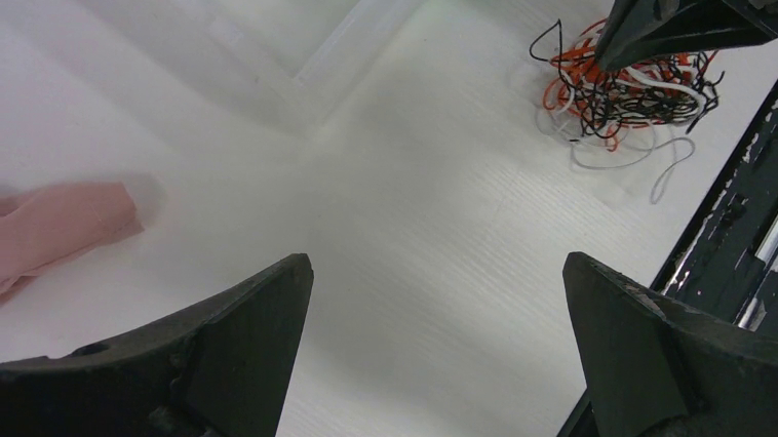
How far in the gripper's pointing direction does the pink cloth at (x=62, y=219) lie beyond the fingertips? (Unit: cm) 5.3
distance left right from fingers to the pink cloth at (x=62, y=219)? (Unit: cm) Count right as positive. -18.6
